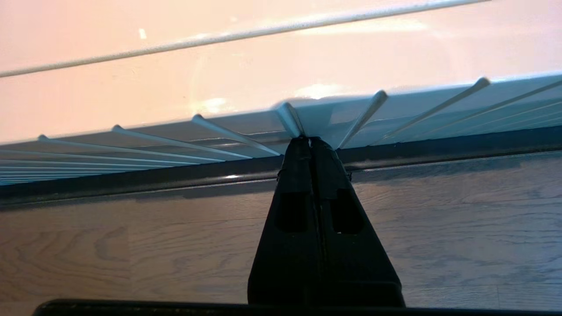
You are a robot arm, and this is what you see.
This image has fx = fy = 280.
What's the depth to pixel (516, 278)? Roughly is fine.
About 44 cm.
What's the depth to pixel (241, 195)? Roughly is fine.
About 50 cm.
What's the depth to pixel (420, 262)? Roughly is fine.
About 46 cm.
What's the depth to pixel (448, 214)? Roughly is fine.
About 46 cm.
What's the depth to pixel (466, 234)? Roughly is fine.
About 46 cm.
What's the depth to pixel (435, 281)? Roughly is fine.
About 46 cm.
